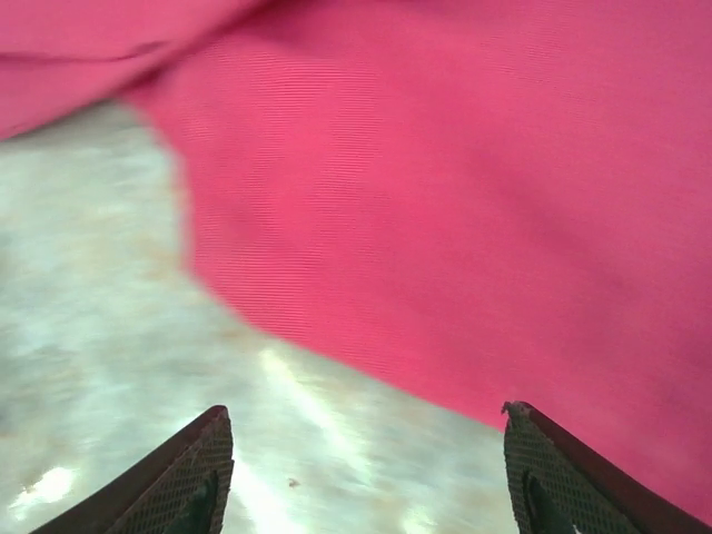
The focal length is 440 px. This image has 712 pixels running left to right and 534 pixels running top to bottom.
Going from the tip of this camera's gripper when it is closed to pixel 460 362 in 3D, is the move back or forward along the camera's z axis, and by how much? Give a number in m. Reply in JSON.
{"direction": "forward", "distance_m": 0.080}

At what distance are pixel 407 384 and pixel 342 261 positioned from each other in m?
0.058

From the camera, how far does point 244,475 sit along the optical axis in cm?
18.8

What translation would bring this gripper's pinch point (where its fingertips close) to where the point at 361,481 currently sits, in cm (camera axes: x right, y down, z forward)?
(-0.2, 5.2, 8.3)

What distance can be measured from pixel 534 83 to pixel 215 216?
158 millimetres

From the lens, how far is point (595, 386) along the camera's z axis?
16.4 cm

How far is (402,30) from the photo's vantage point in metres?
0.207

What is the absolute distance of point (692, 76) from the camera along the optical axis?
17.6 cm

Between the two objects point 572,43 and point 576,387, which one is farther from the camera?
point 572,43

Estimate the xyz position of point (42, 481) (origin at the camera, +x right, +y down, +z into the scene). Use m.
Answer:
(-0.153, 0.103, 0.208)

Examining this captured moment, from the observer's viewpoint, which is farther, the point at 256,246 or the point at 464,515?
the point at 256,246

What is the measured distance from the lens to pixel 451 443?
6.80 inches

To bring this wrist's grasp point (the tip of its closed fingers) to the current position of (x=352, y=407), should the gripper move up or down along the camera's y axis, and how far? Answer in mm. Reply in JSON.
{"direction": "down", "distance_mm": 24}

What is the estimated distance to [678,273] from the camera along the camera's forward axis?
0.532ft

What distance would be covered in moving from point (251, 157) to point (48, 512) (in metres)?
0.194

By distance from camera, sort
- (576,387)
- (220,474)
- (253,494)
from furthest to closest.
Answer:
(253,494) > (576,387) > (220,474)

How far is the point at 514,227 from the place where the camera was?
179mm

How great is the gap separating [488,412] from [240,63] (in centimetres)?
19.8

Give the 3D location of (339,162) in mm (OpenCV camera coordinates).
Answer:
(-10, -49, 202)

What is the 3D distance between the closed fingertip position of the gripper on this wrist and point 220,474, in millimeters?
32

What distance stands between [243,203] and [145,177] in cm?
5.9

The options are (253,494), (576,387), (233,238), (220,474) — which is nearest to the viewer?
(220,474)

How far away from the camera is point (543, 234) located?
0.176 metres

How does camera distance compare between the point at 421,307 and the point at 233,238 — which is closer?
the point at 421,307

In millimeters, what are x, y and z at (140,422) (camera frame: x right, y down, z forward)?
(-103, 72, 203)

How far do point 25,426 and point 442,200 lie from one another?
0.231m

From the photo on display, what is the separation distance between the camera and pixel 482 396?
171 mm
